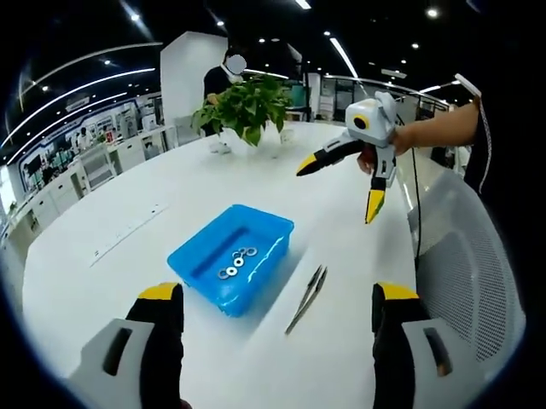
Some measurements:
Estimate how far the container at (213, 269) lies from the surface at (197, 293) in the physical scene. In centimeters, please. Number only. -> 4.9
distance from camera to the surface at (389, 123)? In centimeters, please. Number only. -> 21.3
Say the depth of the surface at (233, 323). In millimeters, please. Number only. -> 191
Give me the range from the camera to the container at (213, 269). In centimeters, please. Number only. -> 26.0
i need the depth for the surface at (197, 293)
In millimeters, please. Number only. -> 224
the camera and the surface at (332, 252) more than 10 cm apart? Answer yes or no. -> Yes
